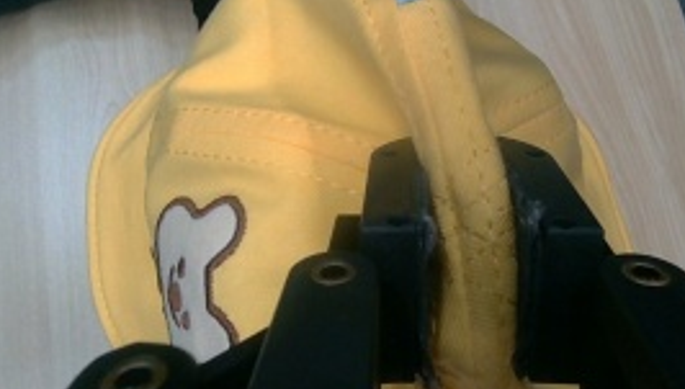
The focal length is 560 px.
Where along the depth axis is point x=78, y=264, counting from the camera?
378 mm
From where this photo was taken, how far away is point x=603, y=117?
433 mm
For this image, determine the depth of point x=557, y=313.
79 mm
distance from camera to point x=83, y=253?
378 mm
